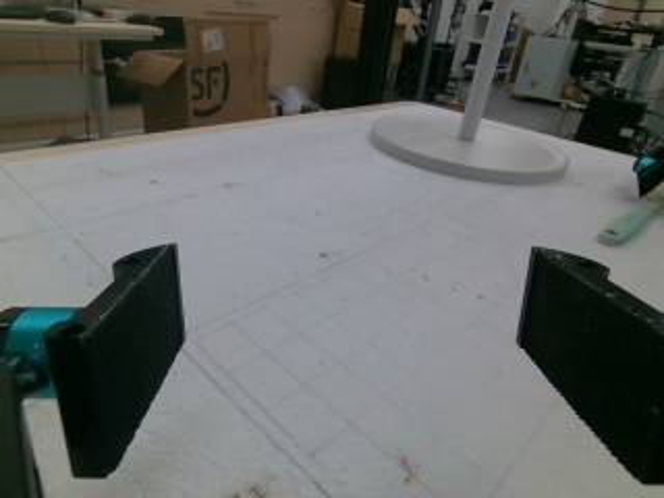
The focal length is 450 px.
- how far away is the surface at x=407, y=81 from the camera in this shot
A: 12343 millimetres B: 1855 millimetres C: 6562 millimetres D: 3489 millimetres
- D: 3489 millimetres
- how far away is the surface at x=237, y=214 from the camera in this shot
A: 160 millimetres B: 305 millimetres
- B: 305 millimetres
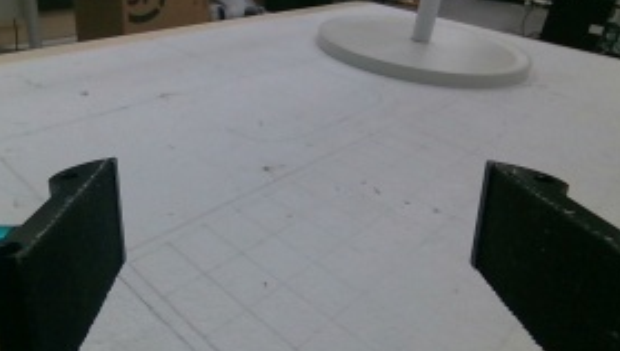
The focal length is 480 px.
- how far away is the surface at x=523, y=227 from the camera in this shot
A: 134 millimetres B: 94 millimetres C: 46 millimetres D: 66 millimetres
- B: 94 millimetres
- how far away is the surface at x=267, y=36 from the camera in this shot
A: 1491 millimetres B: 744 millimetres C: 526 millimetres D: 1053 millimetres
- C: 526 millimetres
